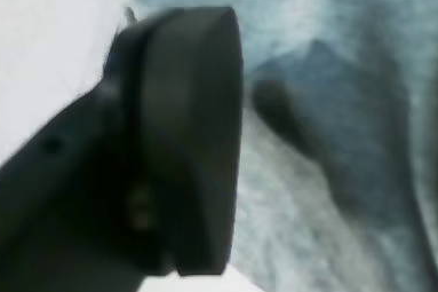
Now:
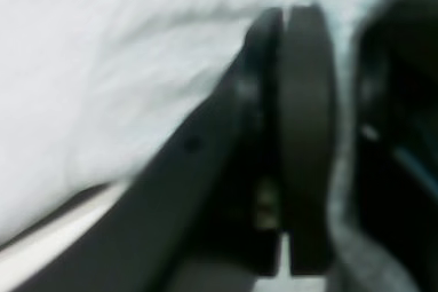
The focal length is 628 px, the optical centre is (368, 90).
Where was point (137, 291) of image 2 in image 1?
on the gripper
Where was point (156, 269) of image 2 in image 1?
on the gripper
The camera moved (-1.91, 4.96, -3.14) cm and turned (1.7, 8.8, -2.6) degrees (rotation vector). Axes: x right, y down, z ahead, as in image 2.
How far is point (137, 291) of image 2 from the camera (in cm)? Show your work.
Same point in image 1: it moves with the camera, so can't triangulate
Estimated depth ≈ 6.0 cm
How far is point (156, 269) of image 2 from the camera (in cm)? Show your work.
Same point in image 1: it moves with the camera, so can't triangulate
Estimated depth ≈ 6.3 cm
